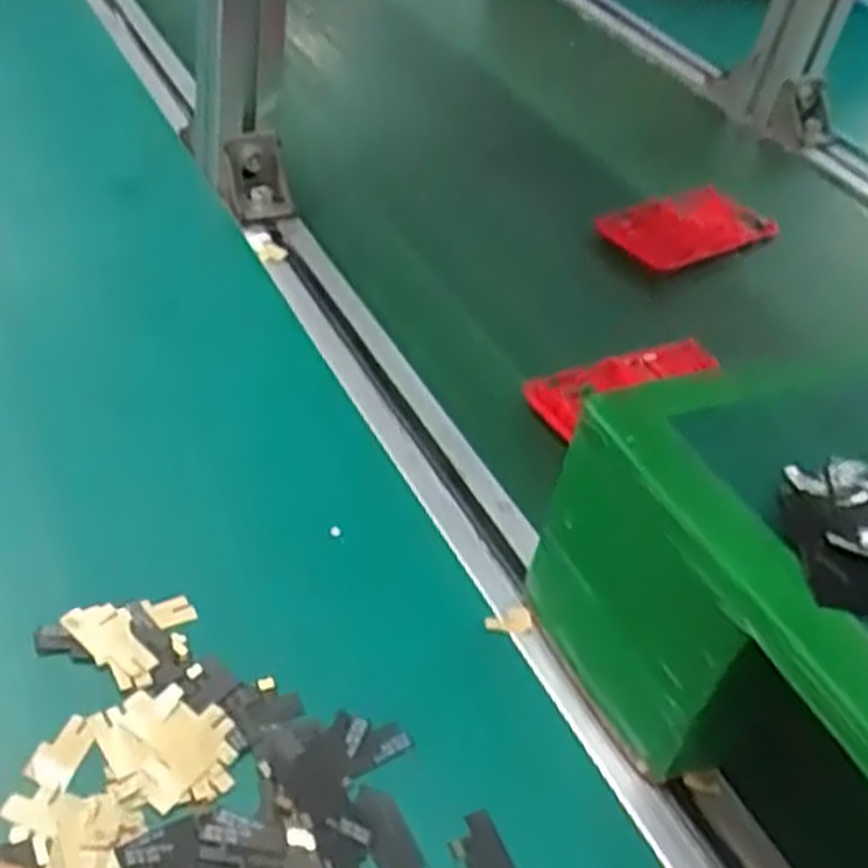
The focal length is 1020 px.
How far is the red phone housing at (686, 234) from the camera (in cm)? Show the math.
Opposite edges: (594, 222), (778, 232)
True span: about 11.6 cm
Span in the image = sqrt((778 - 594)^2 + (232 - 222)^2) = 184 px
Depth = focal length * true span / span in the image = 1020 * 11.6 / 184 = 64.3 cm
